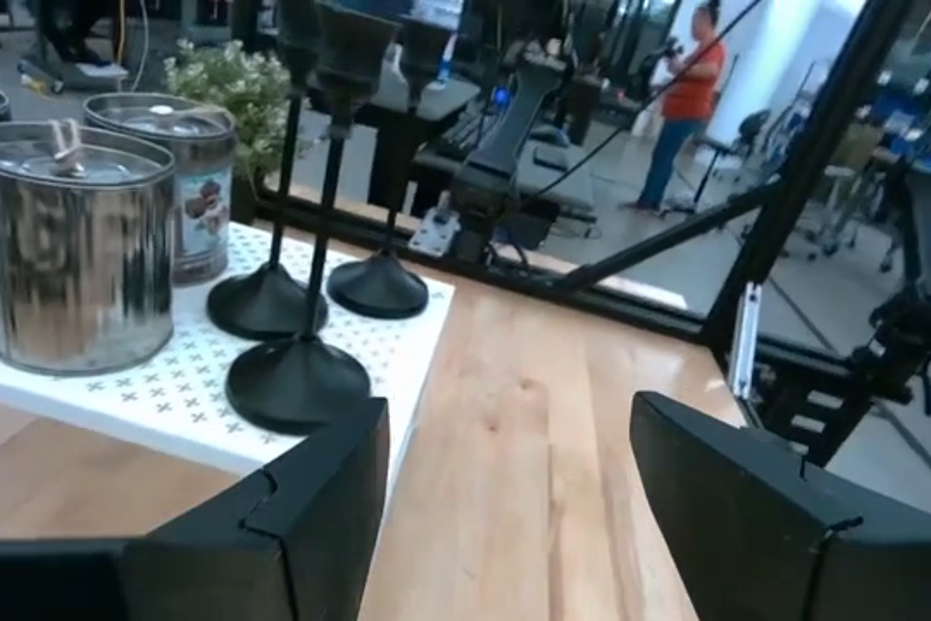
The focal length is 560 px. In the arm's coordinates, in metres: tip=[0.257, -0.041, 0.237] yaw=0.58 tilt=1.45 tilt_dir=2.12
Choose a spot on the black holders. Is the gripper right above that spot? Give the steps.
Black holders: at (299, 373)
Where the gripper would land: below the image
Error right in the image ≈ -0.060 m
Error up in the image ≈ 0.128 m
Image right, in the arm's axes = (cos(yaw), sin(yaw)) = (cos(0.58), sin(0.58)) = (0.836, 0.548)
Image up, in the arm's axes = (-sin(yaw), cos(yaw)) = (-0.548, 0.836)
Move = error right × image right + error up × image up = -0.060 × (0.836, 0.548) + 0.128 × (-0.548, 0.836) = (-0.120, 0.074) m
New position = tip + move = (0.257, -0.041) + (-0.120, 0.074) = (0.137, 0.033) m
Distance to move = √((-0.120)² + 0.074²) = 0.141 m
Lined up (within 0.02 m)? 0.141 ≥ 0.02, so no
